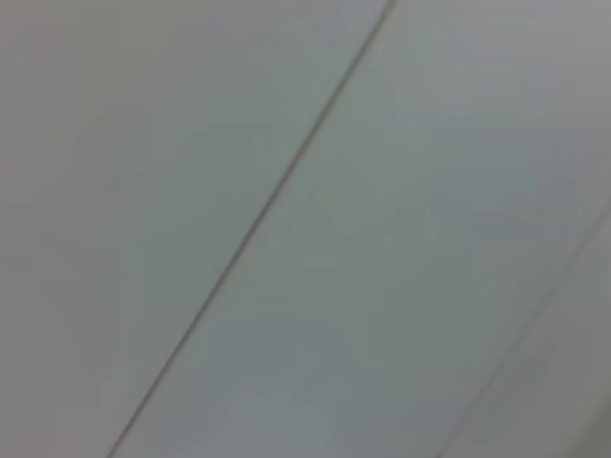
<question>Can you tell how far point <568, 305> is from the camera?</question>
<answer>77 cm</answer>
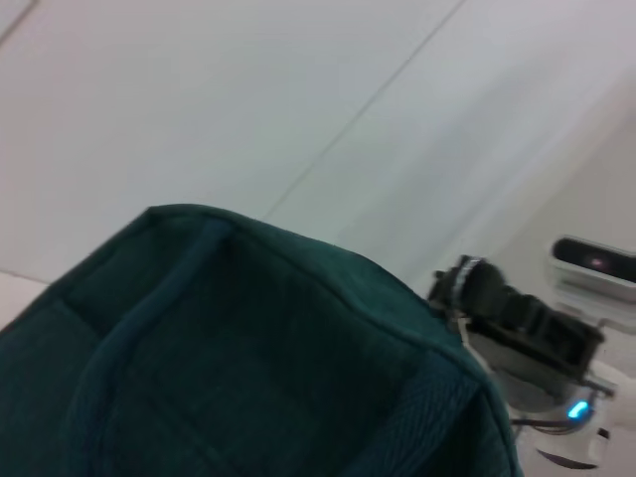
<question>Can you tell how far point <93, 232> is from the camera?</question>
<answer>54 cm</answer>
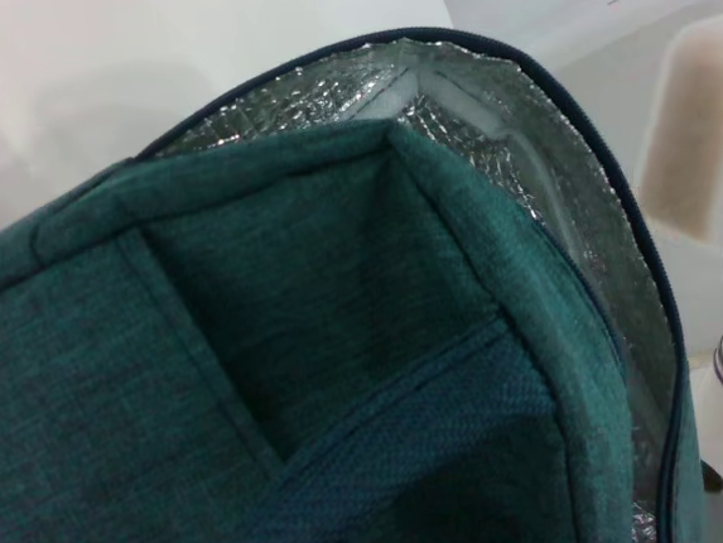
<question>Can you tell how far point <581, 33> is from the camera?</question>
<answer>130 cm</answer>
